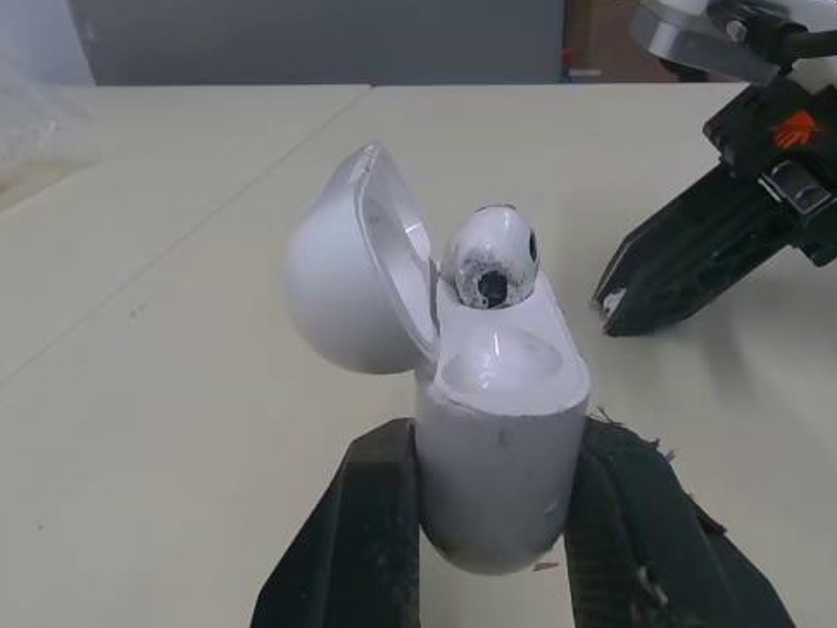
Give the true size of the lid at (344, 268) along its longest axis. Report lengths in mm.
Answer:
29 mm
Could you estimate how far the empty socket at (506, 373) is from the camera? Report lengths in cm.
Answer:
7.7 cm
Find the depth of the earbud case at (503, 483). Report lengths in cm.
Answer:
7.8 cm
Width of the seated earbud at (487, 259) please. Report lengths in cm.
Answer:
1.2 cm
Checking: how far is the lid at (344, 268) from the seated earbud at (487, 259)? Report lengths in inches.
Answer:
0.8 in
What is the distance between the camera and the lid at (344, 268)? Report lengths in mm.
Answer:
72 mm
